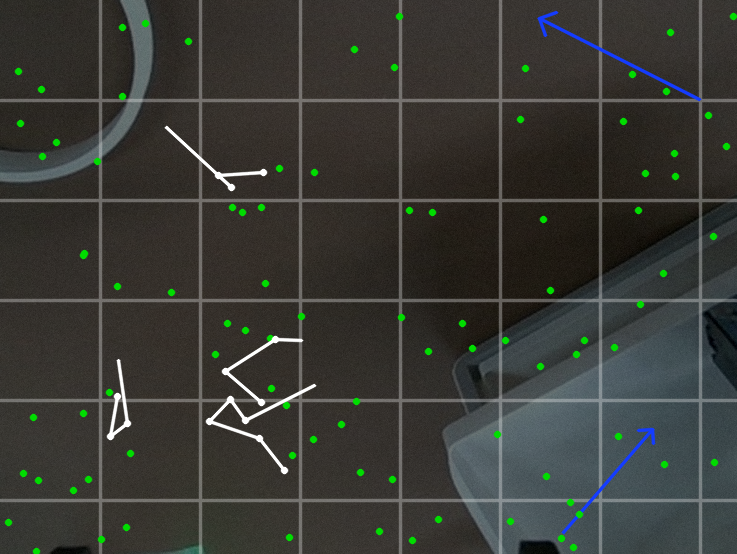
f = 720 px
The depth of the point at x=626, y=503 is 0.350 m.
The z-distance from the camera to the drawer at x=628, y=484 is 0.346 m.
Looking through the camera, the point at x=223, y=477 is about 0.596 m away.
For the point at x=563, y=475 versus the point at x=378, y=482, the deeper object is the point at x=378, y=482.
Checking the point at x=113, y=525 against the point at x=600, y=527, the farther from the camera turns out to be the point at x=113, y=525.
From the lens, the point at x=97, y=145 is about 0.405 m away.
